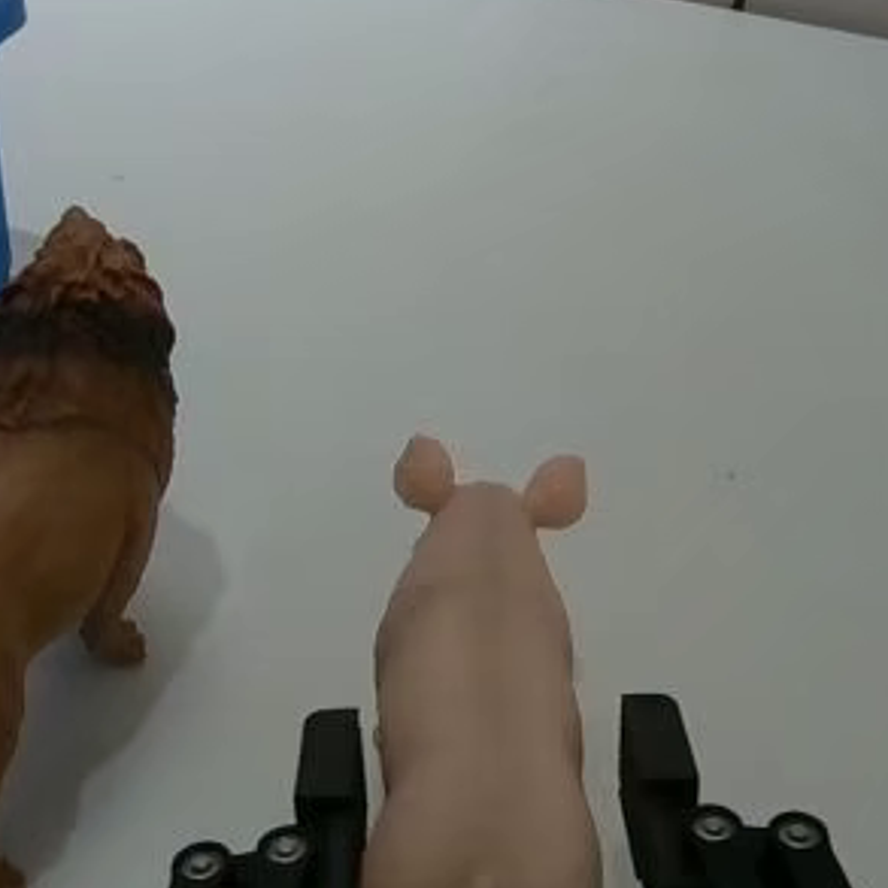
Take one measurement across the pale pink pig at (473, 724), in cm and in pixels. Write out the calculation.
Actual span: about 2.8 cm
Edge pixels: (377, 724), (580, 724)
Span in pixels = 580 - 377 = 203 px
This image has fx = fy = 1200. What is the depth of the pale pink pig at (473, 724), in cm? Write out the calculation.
Distance from the camera = focal length * actual span / span in pixels = 1200 * 2.8 / 203 = 16.6 cm
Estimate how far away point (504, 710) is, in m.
0.159
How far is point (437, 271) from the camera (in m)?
0.322
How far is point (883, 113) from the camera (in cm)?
42.6
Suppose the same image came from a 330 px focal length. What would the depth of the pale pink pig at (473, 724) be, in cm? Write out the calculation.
Distance from the camera = focal length * actual span / span in pixels = 330 * 2.8 / 203 = 4.6 cm
